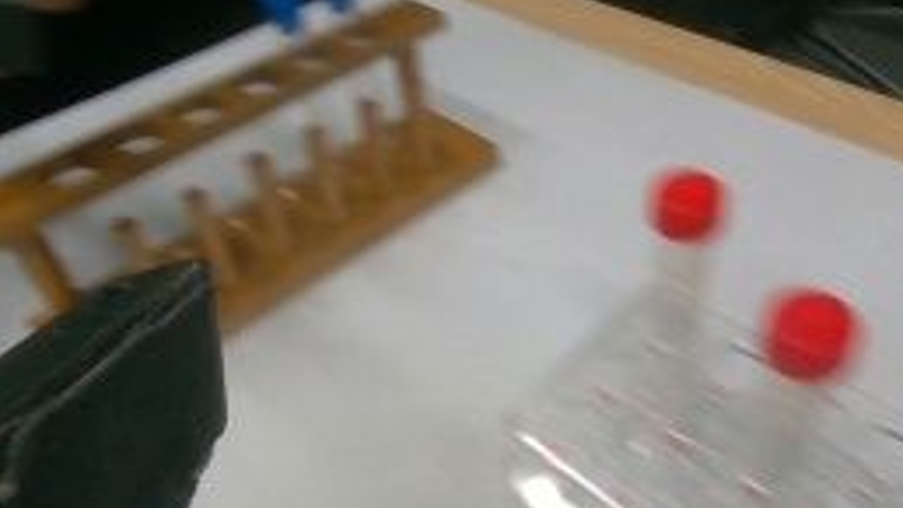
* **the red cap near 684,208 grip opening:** 1.9cm
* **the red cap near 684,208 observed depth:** 20.7cm
